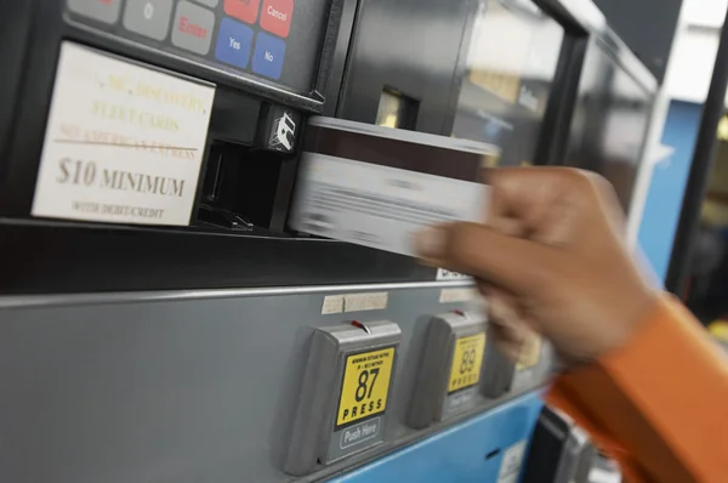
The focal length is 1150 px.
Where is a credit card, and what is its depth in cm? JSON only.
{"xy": [384, 186], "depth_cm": 48.9}
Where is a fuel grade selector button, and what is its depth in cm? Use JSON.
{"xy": [343, 393], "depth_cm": 57.1}
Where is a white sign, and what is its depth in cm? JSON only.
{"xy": [121, 142], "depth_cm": 42.9}
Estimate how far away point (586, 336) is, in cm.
39.7
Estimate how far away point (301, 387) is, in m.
0.557
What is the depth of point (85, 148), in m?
0.419
